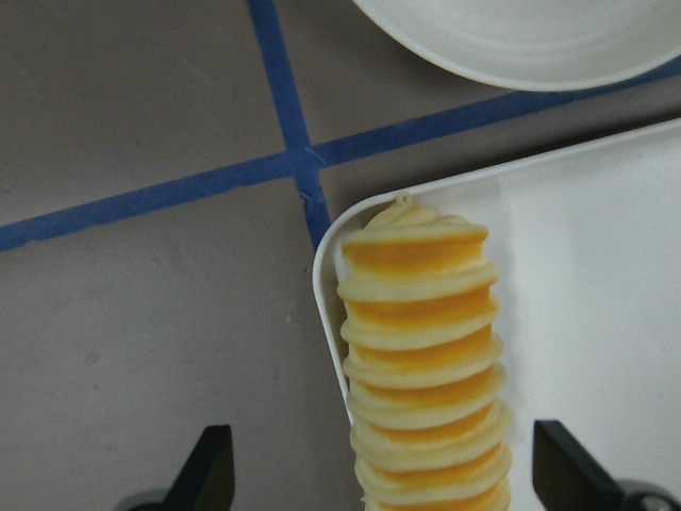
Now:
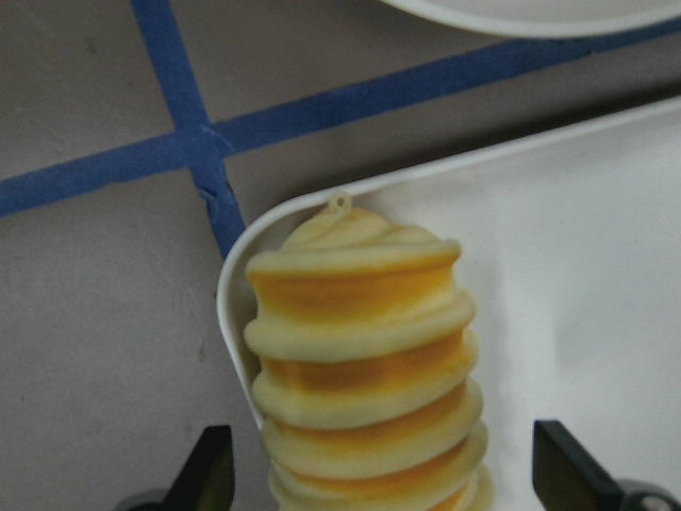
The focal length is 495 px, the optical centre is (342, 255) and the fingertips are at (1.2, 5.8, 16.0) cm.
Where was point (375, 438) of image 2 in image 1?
[432, 357]
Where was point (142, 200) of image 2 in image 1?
[259, 199]
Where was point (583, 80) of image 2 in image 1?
[569, 118]
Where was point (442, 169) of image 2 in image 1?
[473, 178]
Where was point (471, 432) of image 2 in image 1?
[496, 364]
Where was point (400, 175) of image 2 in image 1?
[444, 181]
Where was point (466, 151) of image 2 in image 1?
[489, 166]
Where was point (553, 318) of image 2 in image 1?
[552, 290]
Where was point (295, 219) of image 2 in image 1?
[368, 214]
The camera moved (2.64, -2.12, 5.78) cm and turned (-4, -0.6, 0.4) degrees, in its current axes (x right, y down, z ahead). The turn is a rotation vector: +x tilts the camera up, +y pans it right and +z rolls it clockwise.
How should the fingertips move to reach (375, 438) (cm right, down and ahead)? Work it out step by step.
Match in image 1: (432, 357)
Lens distortion: small
Without the rotation = (432, 357) rotated by (4, 0.6, -0.4) degrees = (437, 321)
Parallax in y = 321 - 438 = -117 px
Pixels from centre = 321 - 255 = 66 px
Depth = (focal length * move down - pixels from centre * move ahead) / parallax = (495 * (-2.12) - 66 * 5.78) / (-117) = (-1049.4 - 381.48) / (-117) = -1430.88 / (-117) = 12.2 cm
Right of the camera = (x - centre x) * depth / focal length = (375 - 342) * 12.2 / 495 = 0.8 cm
Down from the camera = (y - centre y) * depth / focal length = (438 - 255) * 12.2 / 495 = 4.5 cm
From the fingertips = (right, down, depth) - fingertips = (0.8, 4.5, 12.2) - (1.2, 5.8, 16.0) = (-0.4, -1.3, -3.8) cm
Between the fingers? maybe
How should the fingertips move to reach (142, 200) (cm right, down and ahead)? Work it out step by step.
Match in image 1: (259, 199)
Lens distortion: small
Without the rotation = (259, 199) rotated by (4, 0.6, -0.4) degrees = (263, 164)
Parallax in x = 263 - 142 = 121 px
Pixels from centre = 263 - 342 = -79 px
Depth = (focal length * move right - pixels from centre * move ahead) / parallax = (495 * 2.64 - (-79) * 5.78) / 121 = (1306.8 - (-456.62)) / 121 = 1763.42 / 121 = 14.6 cm
Right of the camera = (x - centre x) * depth / focal length = (142 - 342) * 14.6 / 495 = -5.9 cm
Down from the camera = (y - centre y) * depth / focal length = (200 - 255) * 14.6 / 495 = -1.6 cm
From the fingertips = (right, down, depth) - fingertips = (-5.9, -1.6, 14.6) - (1.2, 5.8, 16.0) = (-7.1, -7.4, -1.4) cm
Between the fingers? no
